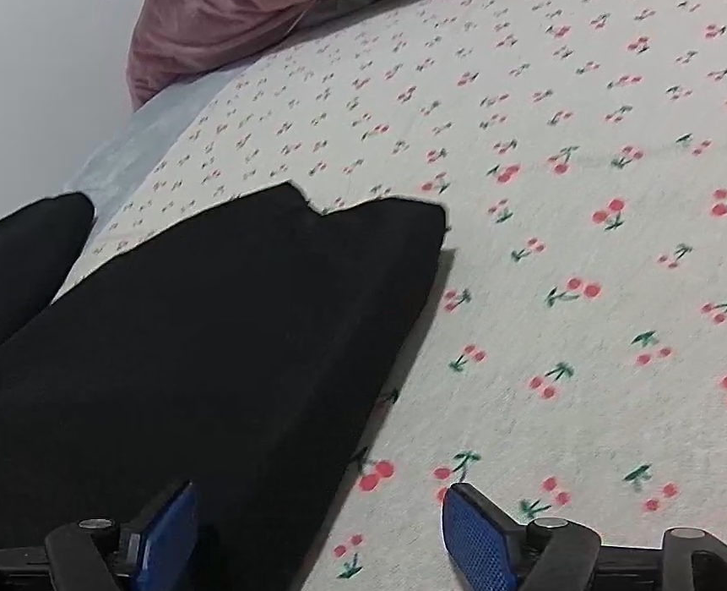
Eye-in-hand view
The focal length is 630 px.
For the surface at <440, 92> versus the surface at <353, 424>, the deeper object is the surface at <440, 92>.
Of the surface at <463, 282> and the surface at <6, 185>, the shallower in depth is the surface at <463, 282>.
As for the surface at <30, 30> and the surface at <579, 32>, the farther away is the surface at <30, 30>.
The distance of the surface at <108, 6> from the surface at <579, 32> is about 1216 millimeters.
